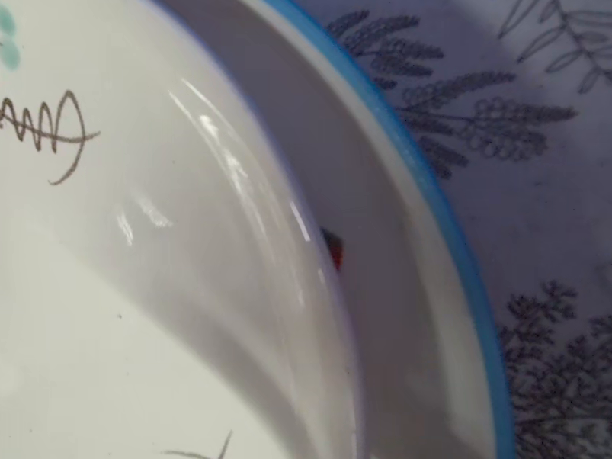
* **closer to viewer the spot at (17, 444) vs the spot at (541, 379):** the spot at (541, 379)
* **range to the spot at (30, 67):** 113 mm
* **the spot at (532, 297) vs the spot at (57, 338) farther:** the spot at (57, 338)
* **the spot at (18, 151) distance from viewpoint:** 126 mm
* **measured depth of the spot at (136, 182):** 116 mm
